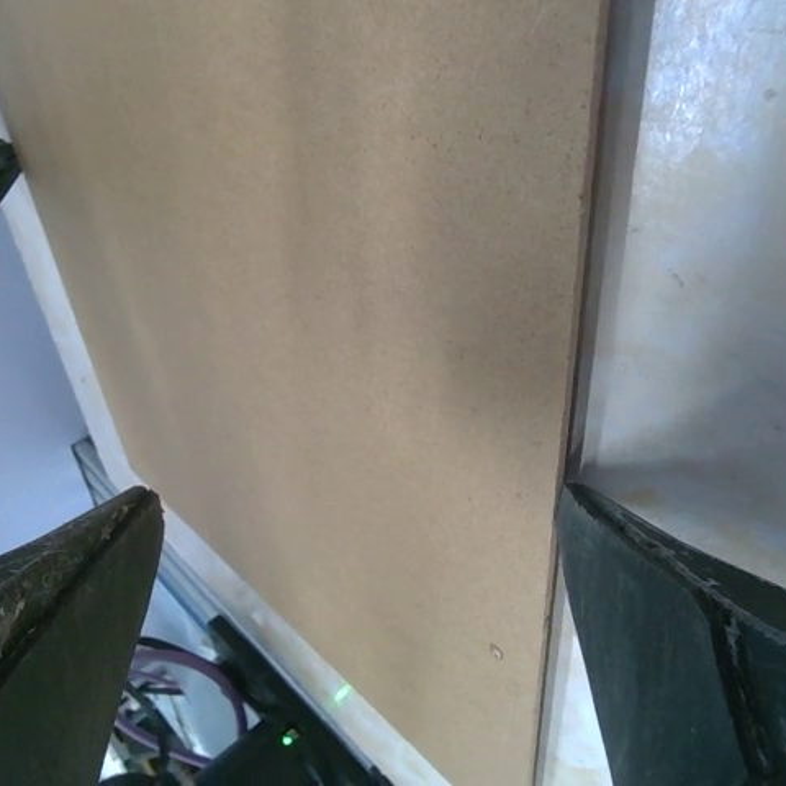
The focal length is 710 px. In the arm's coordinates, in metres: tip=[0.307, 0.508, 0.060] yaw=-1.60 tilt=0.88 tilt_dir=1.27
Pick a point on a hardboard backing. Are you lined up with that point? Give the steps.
Hardboard backing: at (307, 162)
Going straight down, the gripper lands at: (464, 431)
Gap right in the image ≈ -0.053 m
Gap up in the image ≈ 0.049 m
Image right, in the arm's axes = (cos(yaw), sin(yaw)) = (cos(-1.60), sin(-1.60)) = (-0.029, -1.000)
Image up, in the arm's axes = (-sin(yaw), cos(yaw)) = (1.000, -0.029)
Move = gap right * image right + gap up * image up = -0.053 * (-0.029, -1.000) + 0.049 * (1.000, -0.029) = (0.051, 0.052) m
Goal = tip + move = (0.307, 0.508) + (0.051, 0.052) = (0.358, 0.560) m
Length of the move = sqrt(0.051^2 + 0.052^2) = 0.073 m
Lined up (within 0.02 m)? 0.073 >= 0.02, so no
